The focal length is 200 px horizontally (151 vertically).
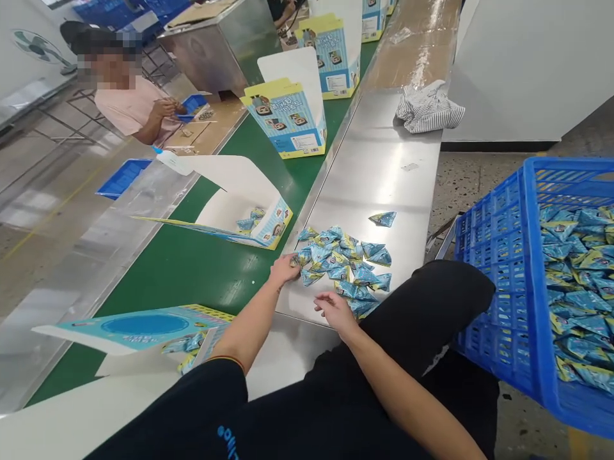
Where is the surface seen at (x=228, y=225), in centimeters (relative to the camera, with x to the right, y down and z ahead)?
(-29.1, -2.0, 75.1)

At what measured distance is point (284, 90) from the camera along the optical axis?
1.973 feet

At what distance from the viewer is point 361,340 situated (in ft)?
1.156

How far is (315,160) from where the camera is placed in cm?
88.3

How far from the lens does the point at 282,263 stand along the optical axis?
1.877 ft

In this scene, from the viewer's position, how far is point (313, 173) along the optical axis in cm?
86.7

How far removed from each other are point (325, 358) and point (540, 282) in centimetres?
47.6

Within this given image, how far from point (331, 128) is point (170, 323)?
113.4cm

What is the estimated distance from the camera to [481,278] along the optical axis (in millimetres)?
347

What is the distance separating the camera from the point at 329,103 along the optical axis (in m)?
1.021

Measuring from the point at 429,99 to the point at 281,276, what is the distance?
39.32 inches

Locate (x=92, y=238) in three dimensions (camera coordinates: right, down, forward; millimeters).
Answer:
(-1093, 59, 1034)

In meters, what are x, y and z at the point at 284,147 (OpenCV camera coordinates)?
(-0.092, -0.460, 0.849)

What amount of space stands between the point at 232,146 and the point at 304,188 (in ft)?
1.936

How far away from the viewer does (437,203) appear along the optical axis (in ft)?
4.671

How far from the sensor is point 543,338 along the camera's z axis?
32.4 centimetres
